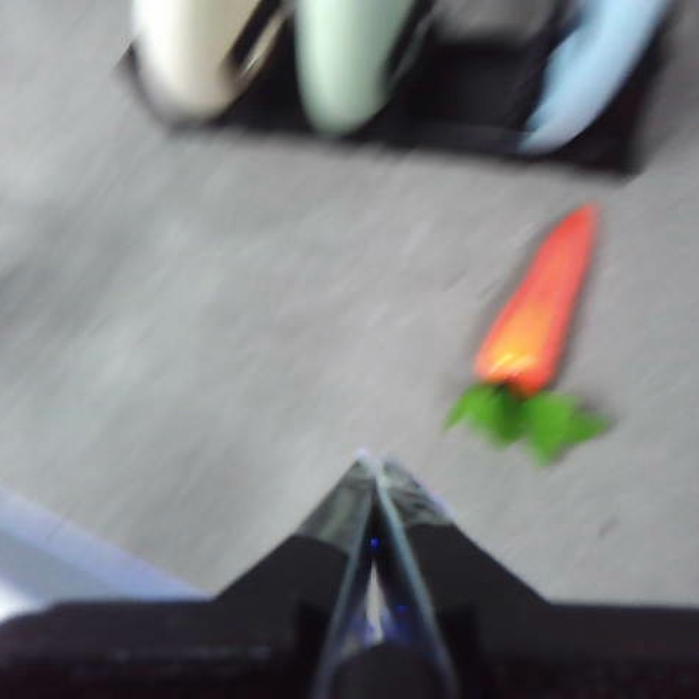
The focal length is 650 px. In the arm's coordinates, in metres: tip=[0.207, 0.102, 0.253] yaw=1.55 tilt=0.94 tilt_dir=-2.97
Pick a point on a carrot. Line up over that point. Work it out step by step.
Carrot: at (520, 350)
Spot straight below the gripper: (488, 639)
Offset right in the picture: about 0.033 m
Offset up in the picture: about 0.143 m
Picture right, in the arm's axes = (cos(yaw), sin(yaw)) = (cos(1.55), sin(1.55)) = (0.021, 1.000)
Picture up, in the arm's axes = (-sin(yaw), cos(yaw)) = (-1.000, 0.021)
Move = offset right * picture right + offset up * picture up = 0.033 * (0.021, 1.000) + 0.143 * (-1.000, 0.021) = (-0.142, 0.036) m
Target = tip + move = (0.207, 0.102) + (-0.142, 0.036) = (0.065, 0.138) m
Distance to move = sqrt((-0.142)^2 + 0.036^2) = 0.146 m
Already lined up (within 0.02 m)? 0.146 >= 0.02, so no
